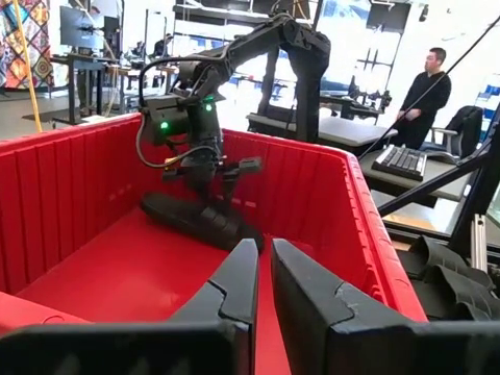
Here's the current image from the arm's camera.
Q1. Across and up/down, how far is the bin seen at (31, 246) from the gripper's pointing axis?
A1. left 26.8 centimeters; down 15.8 centimeters

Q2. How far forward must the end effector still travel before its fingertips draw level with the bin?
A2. approximately 28.2 centimeters

